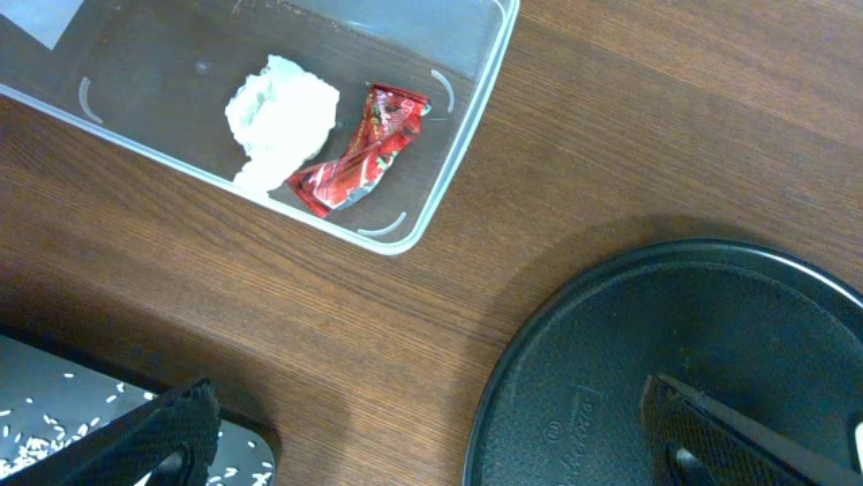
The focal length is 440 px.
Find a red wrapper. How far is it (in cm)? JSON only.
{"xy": [331, 184], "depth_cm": 29.8}
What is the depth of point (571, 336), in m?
0.32
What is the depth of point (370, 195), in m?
0.33
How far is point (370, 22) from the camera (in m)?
0.36
